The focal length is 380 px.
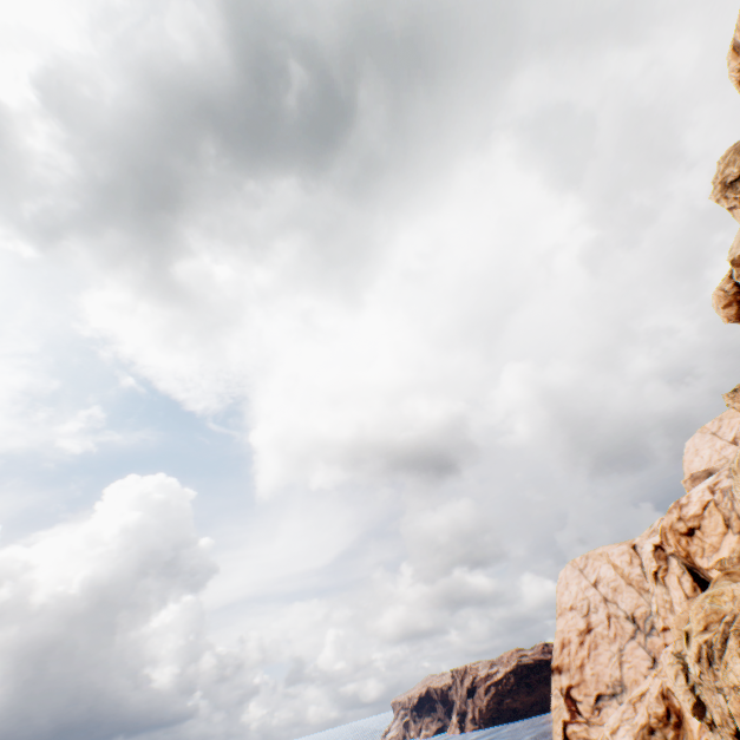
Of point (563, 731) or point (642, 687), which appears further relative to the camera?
point (563, 731)

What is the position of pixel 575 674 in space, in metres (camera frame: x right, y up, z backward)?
(39.27, -58.19, -73.07)

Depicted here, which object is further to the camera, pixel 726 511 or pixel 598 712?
pixel 598 712

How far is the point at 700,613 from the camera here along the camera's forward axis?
122 feet

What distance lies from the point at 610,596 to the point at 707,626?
4690 centimetres

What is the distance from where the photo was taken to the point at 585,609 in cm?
7828

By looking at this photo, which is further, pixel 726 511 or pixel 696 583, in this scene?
pixel 696 583

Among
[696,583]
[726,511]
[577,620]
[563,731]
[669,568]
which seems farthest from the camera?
[577,620]

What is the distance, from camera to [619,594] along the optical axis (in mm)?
73634

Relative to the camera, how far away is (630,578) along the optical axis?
71.7 meters

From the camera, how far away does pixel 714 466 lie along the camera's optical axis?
68080mm

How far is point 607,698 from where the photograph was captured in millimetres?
67714

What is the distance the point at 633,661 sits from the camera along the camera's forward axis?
218 ft

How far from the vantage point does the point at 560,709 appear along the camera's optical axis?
224 ft

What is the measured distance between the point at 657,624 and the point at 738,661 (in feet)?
102

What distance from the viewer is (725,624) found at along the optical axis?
34992 mm

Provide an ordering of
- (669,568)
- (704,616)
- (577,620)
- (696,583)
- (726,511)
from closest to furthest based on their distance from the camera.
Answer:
(704,616) → (726,511) → (696,583) → (669,568) → (577,620)

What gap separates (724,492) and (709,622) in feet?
66.3

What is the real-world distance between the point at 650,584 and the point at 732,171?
212ft

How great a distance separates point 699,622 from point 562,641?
5198 centimetres

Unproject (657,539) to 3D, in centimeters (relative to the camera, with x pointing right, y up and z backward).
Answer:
(4681, -2758, -6202)

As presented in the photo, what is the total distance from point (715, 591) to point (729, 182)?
130ft

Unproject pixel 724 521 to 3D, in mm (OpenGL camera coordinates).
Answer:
(44933, -19134, -48463)
